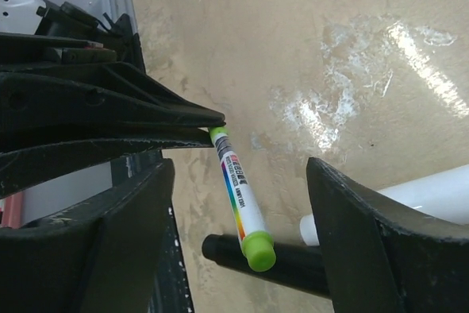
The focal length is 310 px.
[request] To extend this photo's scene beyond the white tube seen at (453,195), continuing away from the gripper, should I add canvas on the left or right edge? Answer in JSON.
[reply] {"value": "right"}
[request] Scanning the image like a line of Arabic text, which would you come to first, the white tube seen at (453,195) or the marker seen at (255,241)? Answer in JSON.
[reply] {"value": "the white tube"}
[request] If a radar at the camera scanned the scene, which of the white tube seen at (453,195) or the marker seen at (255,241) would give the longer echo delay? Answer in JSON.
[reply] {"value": "the white tube"}
